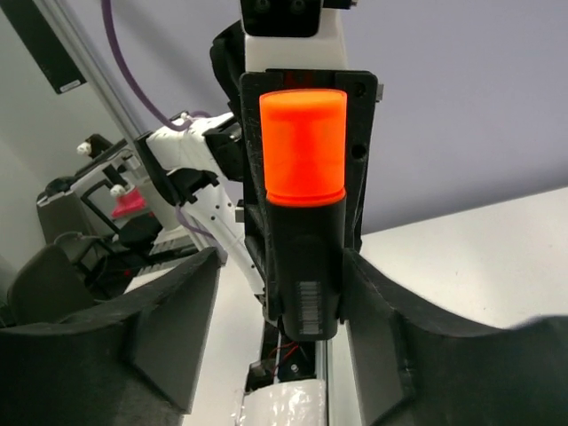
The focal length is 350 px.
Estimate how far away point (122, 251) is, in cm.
270.6
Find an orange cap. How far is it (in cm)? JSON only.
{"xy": [304, 120], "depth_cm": 9.8}
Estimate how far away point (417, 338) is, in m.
0.06
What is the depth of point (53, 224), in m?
2.45
